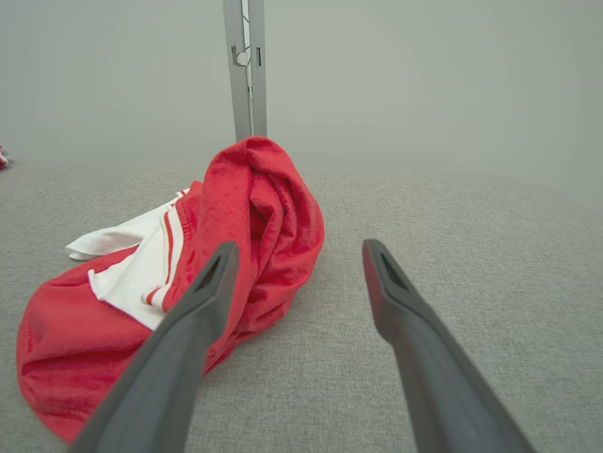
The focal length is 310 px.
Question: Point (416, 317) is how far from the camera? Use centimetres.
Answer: Roughly 7.4 centimeters from the viewpoint.

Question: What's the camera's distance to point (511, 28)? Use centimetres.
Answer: 60.0 centimeters from the camera.

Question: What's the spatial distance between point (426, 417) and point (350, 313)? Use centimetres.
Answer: Roughly 16.9 centimeters in a straight line.

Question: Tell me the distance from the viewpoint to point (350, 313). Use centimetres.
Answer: Somewhere near 22.9 centimeters.

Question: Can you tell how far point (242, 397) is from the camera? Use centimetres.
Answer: Maybe 17.8 centimeters.

